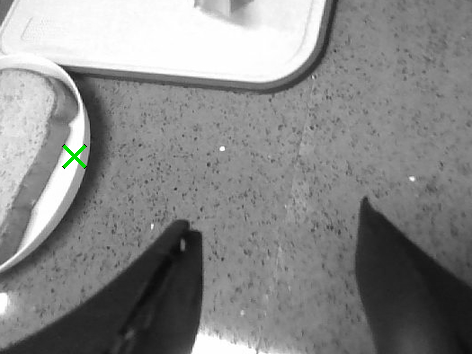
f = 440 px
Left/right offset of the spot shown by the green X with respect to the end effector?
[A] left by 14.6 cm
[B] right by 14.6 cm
[A] left by 14.6 cm

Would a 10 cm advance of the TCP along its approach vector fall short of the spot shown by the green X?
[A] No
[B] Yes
[B] Yes

